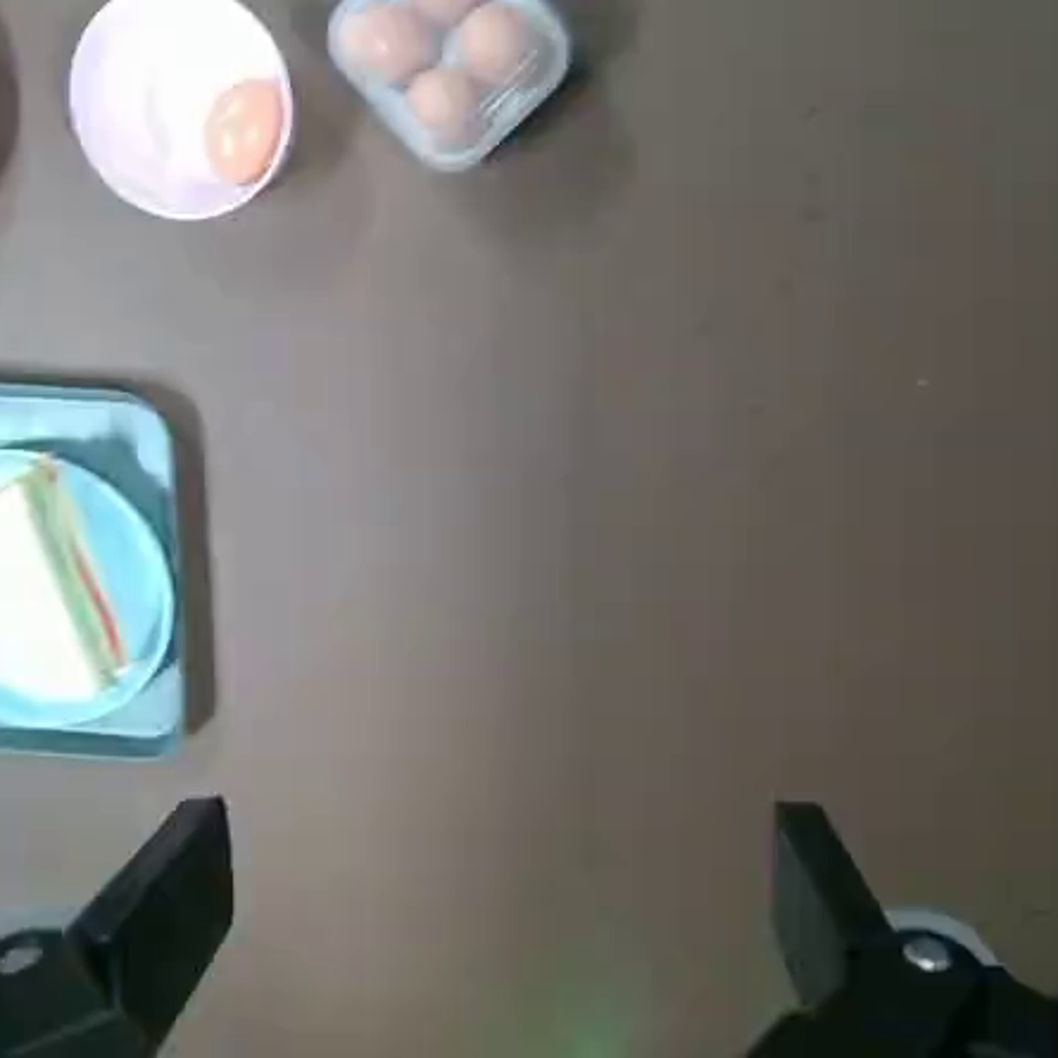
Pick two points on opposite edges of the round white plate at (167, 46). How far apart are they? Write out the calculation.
Actual size ~ 12.2 cm
Edges: (83, 148), (278, 50)
Size in the image = sqrt((278 - 83)**2 + (148 - 50)**2) = 218 px
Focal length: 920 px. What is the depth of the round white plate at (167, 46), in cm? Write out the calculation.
Distance from the camera = focal length * actual size / size in the image = 920 * 12.2 / 218 = 51.5 cm
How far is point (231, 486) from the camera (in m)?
0.580
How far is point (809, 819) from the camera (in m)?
0.135
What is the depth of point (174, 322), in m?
0.556
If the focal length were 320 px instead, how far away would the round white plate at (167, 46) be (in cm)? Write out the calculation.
Distance from the camera = focal length * actual size / size in the image = 320 * 12.2 / 218 = 17.9 cm
